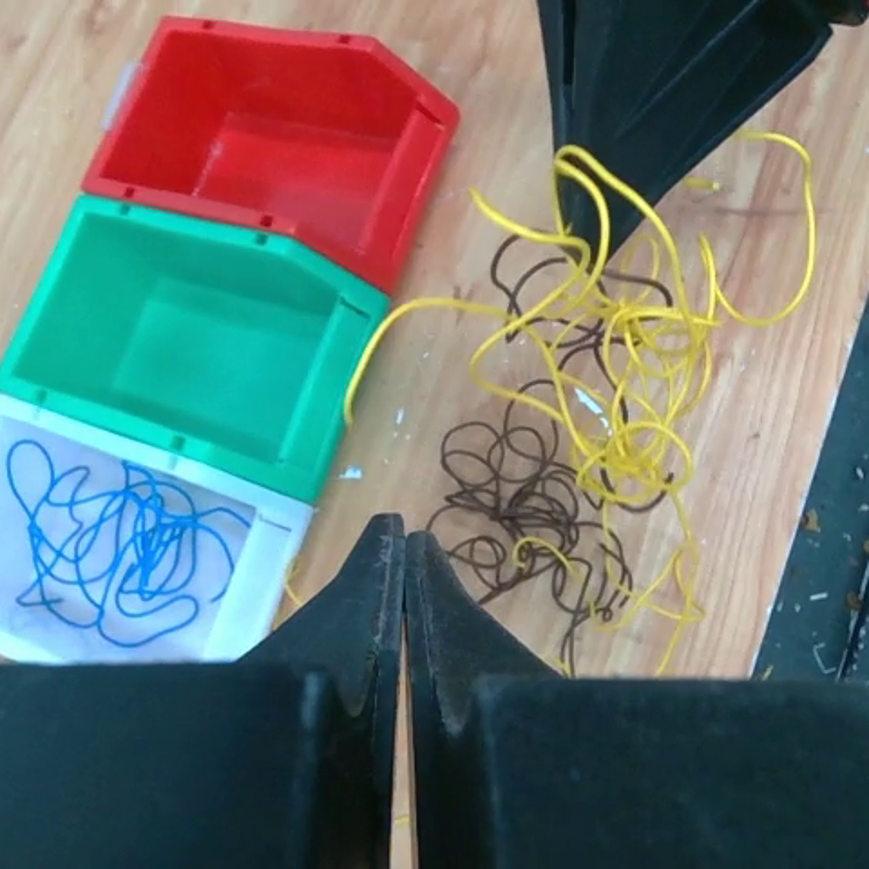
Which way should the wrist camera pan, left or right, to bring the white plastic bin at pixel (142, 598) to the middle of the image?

Left.

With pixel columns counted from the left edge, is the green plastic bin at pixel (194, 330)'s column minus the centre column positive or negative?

Negative.

